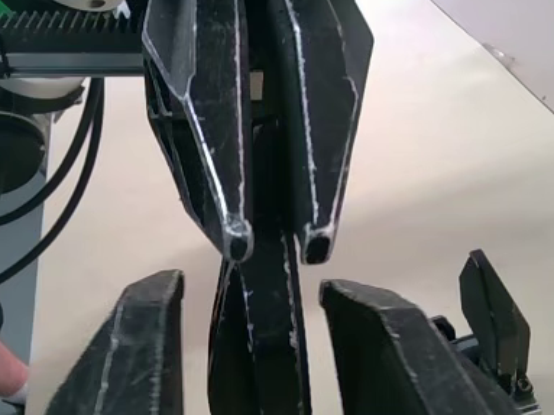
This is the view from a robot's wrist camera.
Operator: Say whether pixel column 107, row 362 is located less than 10cm from the camera that shot this.
Robot: yep
Operator: Which one is less deep in the scene, pixel column 434, row 87 or pixel column 214, row 402?
Robot: pixel column 214, row 402
Operator: Of pixel column 300, row 133 and pixel column 90, row 392, which sits deeper in the scene?
Robot: pixel column 300, row 133
Operator: Estimate the camera's range to pixel column 271, row 298. Use cm. Just the number.
Robot: 8.3
Operator: How much is the distance from pixel column 434, row 87 to pixel column 214, row 402? Use cm. Just the number.
Robot: 39.7
Operator: Let me know the depth of pixel column 190, row 70. Use cm. Just the number.
Robot: 8.6
Operator: Not the pixel distance, the real one: how far is pixel column 90, row 392 from pixel column 271, row 298? Use cm. Just the number.
Robot: 3.0
